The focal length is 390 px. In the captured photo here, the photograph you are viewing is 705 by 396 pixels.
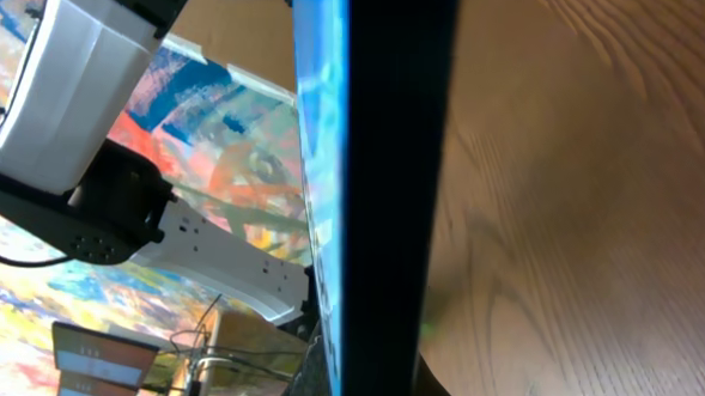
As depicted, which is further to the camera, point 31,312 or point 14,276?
point 31,312

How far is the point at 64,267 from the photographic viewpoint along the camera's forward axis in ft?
4.499

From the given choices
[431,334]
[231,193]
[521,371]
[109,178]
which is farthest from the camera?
[231,193]

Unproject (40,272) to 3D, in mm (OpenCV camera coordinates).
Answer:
(-1130, 269, 1382)

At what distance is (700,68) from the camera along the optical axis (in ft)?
1.030

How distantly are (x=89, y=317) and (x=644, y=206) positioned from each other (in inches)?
75.22

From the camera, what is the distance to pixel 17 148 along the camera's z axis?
0.262 m

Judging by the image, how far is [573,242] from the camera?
1.186 ft

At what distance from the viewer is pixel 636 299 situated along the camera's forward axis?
0.300 metres

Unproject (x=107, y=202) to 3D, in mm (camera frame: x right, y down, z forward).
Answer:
(-210, 4, 328)

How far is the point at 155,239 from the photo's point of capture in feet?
1.167

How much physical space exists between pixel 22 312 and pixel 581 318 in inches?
78.72

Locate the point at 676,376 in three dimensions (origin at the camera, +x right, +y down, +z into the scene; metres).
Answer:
(0.220, 0.121, 0.265)

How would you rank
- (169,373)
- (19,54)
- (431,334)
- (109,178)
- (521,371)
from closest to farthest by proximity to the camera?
(109,178) → (521,371) → (431,334) → (19,54) → (169,373)

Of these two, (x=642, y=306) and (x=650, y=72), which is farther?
(x=650, y=72)

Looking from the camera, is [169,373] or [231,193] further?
[169,373]

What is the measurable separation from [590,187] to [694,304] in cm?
12.8

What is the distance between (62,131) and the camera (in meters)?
0.259

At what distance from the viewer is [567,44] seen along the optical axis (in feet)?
1.466

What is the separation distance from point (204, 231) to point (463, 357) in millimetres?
312

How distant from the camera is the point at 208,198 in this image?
45.42 inches

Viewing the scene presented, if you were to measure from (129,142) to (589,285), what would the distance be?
3.444ft

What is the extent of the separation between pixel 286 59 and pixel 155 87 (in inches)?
12.69
